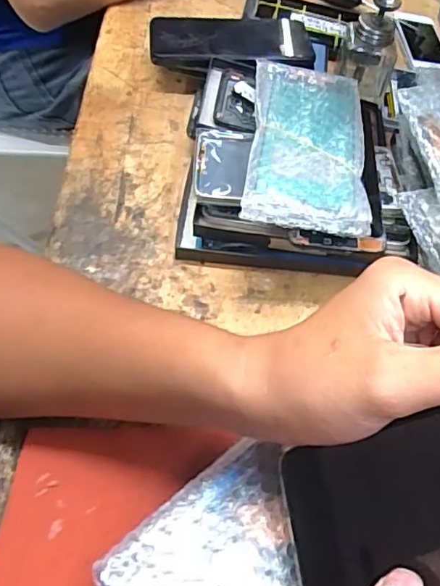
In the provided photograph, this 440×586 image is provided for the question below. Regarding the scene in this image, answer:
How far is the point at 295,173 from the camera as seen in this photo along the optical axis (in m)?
0.37

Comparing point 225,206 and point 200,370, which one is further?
point 225,206

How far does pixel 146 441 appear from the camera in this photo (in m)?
0.35

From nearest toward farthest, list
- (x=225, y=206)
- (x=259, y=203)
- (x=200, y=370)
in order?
(x=200, y=370)
(x=259, y=203)
(x=225, y=206)

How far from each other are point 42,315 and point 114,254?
12.3 cm

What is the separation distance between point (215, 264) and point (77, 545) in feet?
0.64

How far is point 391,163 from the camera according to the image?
1.439ft

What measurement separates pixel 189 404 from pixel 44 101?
651 mm

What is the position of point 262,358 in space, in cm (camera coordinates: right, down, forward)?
(2.1, 2.8, 24.9)

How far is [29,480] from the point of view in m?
0.34

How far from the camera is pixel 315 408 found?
22.6 cm

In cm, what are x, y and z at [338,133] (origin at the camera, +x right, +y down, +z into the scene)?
(9.2, -12.5, 39.9)

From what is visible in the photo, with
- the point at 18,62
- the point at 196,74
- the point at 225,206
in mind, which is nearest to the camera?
the point at 225,206

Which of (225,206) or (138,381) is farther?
(225,206)

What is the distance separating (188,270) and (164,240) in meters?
0.03

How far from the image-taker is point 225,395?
257mm

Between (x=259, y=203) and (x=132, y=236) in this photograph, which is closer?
(x=259, y=203)

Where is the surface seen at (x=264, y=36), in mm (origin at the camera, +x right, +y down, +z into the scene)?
(43, -256, 505)

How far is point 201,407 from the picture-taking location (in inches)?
10.55

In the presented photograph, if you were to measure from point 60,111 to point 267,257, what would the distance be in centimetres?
50.0

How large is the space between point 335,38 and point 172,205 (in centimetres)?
30.9

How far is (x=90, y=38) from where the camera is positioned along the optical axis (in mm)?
707

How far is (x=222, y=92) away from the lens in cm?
48.1
